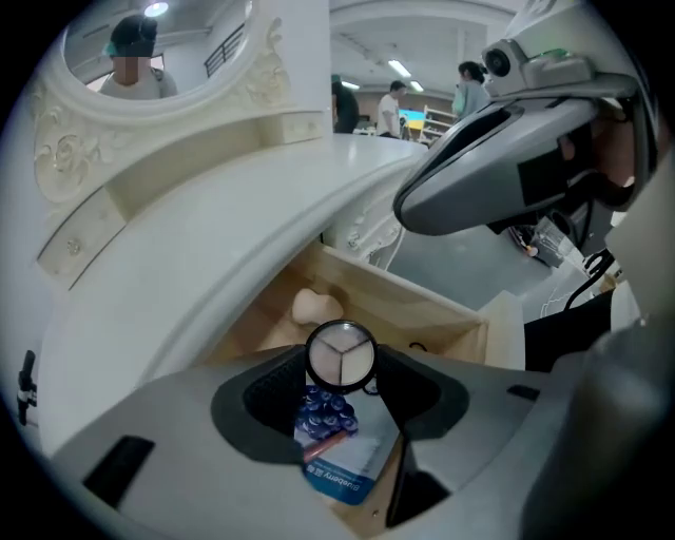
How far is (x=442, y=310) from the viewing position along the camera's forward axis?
12.8 centimetres

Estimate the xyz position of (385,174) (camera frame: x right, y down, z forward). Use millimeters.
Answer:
(64, -128, 196)

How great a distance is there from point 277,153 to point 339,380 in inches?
15.24

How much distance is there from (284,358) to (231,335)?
16.6 cm

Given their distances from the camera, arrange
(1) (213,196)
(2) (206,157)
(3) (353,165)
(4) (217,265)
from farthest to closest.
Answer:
(2) (206,157) → (3) (353,165) → (1) (213,196) → (4) (217,265)

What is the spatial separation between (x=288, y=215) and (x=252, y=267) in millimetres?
52

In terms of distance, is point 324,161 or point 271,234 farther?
point 324,161

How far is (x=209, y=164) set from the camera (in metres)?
0.281

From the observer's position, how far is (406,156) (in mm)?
261

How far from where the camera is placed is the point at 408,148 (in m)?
0.336

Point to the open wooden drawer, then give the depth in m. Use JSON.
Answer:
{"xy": [444, 309], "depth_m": 0.126}

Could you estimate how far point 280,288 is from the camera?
8.94 inches

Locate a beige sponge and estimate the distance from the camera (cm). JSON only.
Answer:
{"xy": [313, 307], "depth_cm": 18.6}

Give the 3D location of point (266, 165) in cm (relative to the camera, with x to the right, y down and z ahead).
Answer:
(-12.1, -17.2, 22.5)

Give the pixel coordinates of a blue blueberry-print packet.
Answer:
(335, 448)

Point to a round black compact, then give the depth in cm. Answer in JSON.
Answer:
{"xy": [341, 357], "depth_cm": 9.3}

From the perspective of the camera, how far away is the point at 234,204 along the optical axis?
0.453 feet

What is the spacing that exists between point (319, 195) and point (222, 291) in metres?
0.114

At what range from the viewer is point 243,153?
1.048 ft

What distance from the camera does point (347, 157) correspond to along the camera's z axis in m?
0.237

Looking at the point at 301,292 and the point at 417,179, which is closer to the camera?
the point at 417,179
